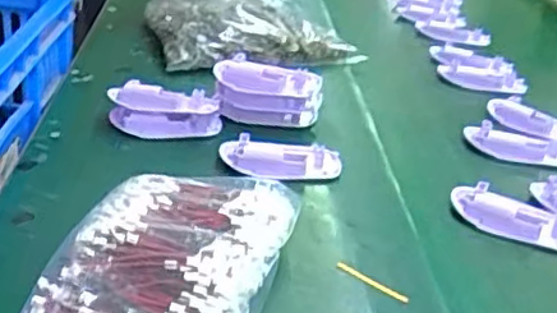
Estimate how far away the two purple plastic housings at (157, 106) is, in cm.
68.2
